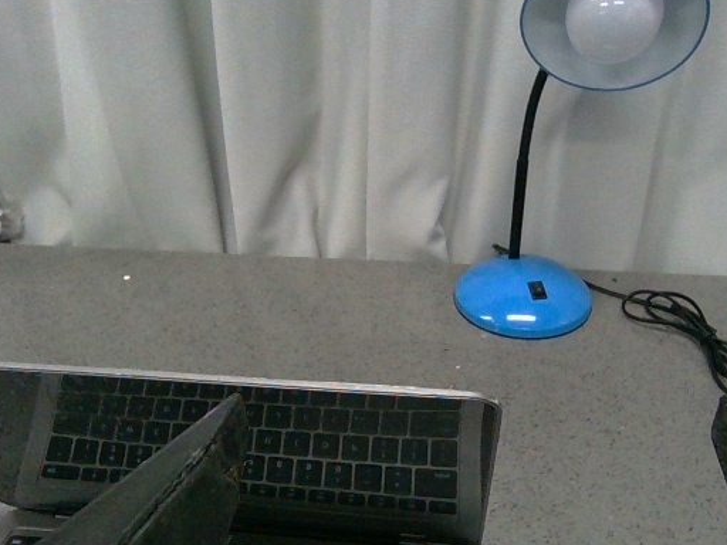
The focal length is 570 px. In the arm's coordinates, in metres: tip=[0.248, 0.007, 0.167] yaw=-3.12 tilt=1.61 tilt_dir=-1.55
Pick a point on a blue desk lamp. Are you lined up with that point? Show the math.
Blue desk lamp: pixel (615, 12)
Spot straight below the gripper: below the picture
Offset right in the picture ≈ 0.113 m
Offset up in the picture ≈ 0.311 m
Picture right, in the arm's axes = (cos(yaw), sin(yaw)) = (cos(-3.12), sin(-3.12)) = (-1.000, -0.022)
Picture up, in the arm's axes = (-sin(yaw), cos(yaw)) = (0.022, -1.000)
Move = offset right * picture right + offset up * picture up = 0.113 * (-1.000, -0.022) + 0.311 * (0.022, -1.000) = (-0.106, -0.313) m
Target = tip + move = (0.248, 0.007) + (-0.106, -0.313) = (0.142, -0.306) m
Distance to move = sqrt((-0.106)^2 + (-0.313)^2) = 0.330 m
Lined up (within 0.02 m)? 0.330 >= 0.02, so no
